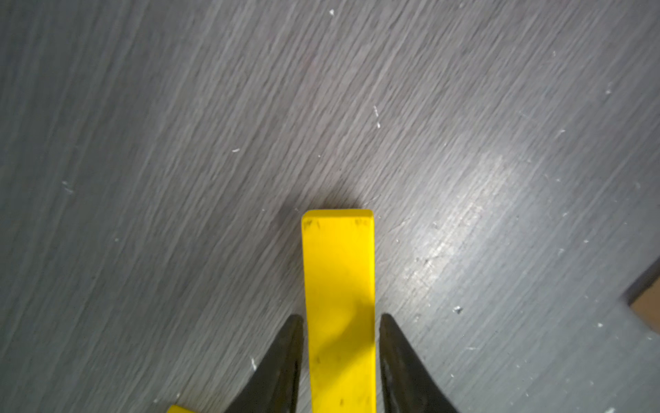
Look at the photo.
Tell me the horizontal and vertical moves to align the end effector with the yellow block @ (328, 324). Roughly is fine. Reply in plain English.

Adjust 3 mm to the left and 7 mm up.

